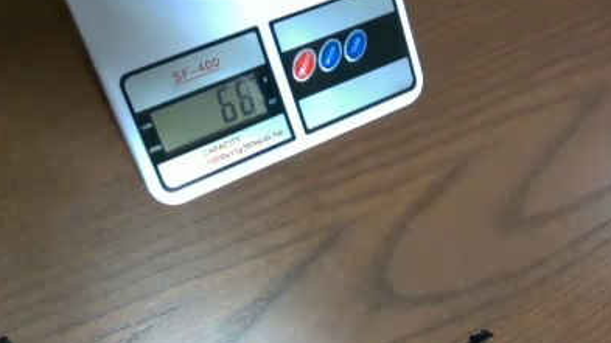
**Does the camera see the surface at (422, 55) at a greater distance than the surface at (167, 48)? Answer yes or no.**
yes

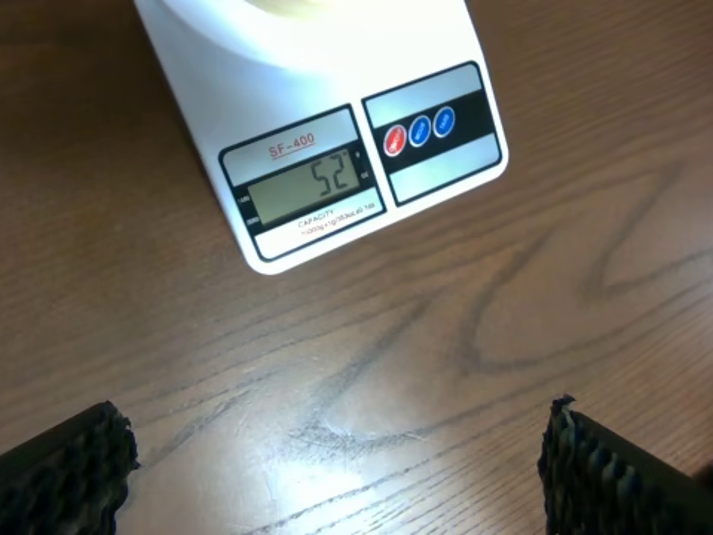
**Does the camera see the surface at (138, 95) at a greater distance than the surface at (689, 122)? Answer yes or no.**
no

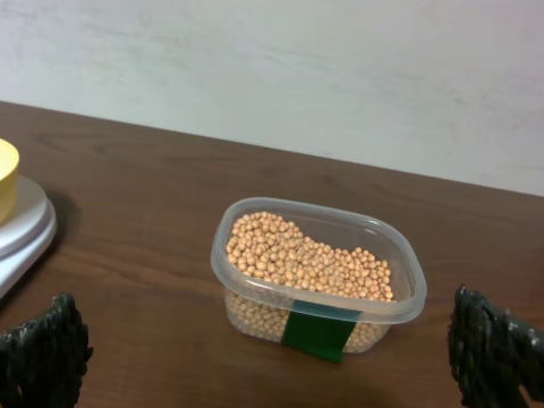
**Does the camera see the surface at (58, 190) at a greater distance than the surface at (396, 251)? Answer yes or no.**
yes

